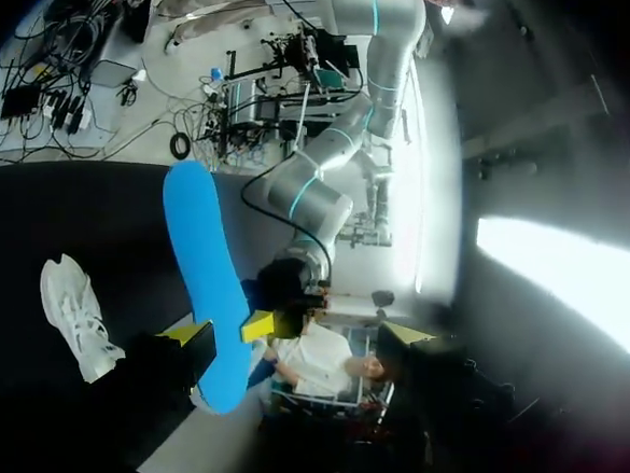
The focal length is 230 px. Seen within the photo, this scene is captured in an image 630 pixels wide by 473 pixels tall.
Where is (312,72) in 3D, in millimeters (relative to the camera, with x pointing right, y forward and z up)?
(8, 1736, 1535)

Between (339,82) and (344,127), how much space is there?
1.937 metres

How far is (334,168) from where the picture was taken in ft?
1.614

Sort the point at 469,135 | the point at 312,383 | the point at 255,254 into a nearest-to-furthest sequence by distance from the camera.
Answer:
the point at 255,254 < the point at 312,383 < the point at 469,135

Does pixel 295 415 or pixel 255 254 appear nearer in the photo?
pixel 255 254

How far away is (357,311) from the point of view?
480.1 centimetres

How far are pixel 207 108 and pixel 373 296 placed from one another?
4435 millimetres

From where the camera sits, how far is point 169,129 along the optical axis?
1148mm

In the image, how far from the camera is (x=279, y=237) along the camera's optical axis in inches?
46.17

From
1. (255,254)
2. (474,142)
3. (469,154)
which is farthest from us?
(469,154)

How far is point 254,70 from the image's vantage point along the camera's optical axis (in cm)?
160.2

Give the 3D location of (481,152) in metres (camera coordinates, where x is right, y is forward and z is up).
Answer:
(2.418, 2.457, 1.212)

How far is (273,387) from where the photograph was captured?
2.855 m

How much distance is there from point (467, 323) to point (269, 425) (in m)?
3.881

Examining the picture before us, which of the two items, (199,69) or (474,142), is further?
(474,142)

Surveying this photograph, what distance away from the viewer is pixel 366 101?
0.530 m

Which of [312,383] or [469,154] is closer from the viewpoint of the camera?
[312,383]

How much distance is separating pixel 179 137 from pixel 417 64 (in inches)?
190.64

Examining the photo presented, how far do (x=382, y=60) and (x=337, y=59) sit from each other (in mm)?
3639

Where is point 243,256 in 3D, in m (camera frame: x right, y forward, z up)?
(-0.265, 0.821, -0.076)

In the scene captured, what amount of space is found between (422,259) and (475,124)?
2.941 m

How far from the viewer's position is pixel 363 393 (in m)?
2.842

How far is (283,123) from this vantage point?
2.264m
